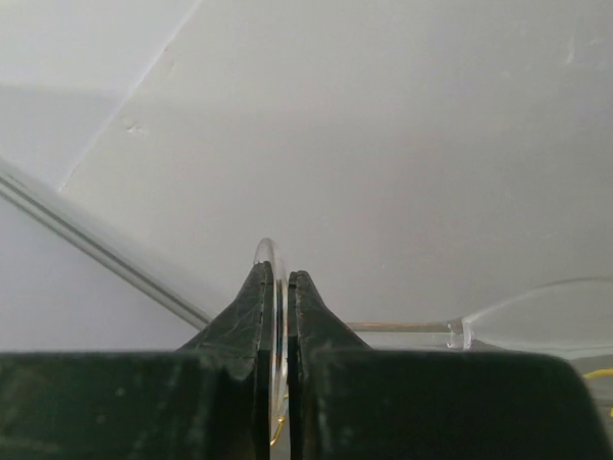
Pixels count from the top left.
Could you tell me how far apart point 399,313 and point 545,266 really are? My estimate is 21.7 centimetres.
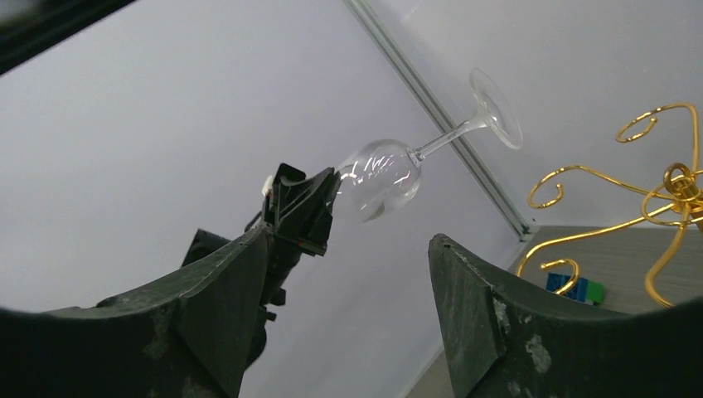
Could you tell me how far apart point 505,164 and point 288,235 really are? My estimate is 65.2 centimetres.
